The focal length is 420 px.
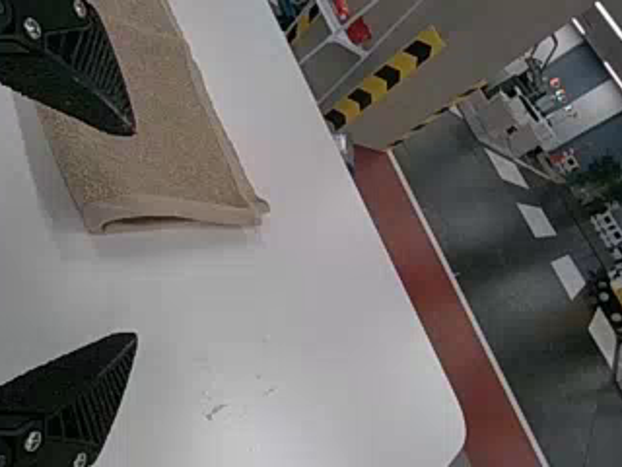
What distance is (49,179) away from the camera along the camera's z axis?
256 mm

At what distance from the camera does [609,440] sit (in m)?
3.690

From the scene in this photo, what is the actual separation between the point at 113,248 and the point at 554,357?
431.4 cm

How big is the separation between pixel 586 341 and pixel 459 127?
3029 mm

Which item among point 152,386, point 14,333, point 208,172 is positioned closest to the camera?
point 14,333

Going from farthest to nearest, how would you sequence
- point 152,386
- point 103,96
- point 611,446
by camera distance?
point 611,446 > point 152,386 > point 103,96

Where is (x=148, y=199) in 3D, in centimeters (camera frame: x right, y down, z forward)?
(-11.5, -2.4, 29.4)

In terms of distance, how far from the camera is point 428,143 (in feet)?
13.825

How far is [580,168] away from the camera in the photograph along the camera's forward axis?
1077.0 centimetres

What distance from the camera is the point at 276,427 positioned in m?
0.294

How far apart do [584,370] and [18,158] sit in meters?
5.155

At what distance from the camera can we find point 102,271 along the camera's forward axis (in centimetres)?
25.4

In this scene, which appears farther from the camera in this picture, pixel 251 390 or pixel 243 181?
pixel 243 181

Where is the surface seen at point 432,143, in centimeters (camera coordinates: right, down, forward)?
(123.8, -92.5, 433.8)

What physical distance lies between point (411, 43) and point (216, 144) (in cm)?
201.5

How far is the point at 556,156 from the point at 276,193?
38.726 feet

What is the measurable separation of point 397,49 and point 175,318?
220.3cm

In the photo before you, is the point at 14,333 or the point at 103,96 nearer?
the point at 103,96

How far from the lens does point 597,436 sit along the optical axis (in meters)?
3.499

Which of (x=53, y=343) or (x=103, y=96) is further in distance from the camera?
(x=53, y=343)

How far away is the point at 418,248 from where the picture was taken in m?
2.779

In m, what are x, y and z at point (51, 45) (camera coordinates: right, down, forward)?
(-0.081, -0.059, 0.129)

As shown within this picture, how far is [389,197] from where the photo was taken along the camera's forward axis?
282.2 centimetres
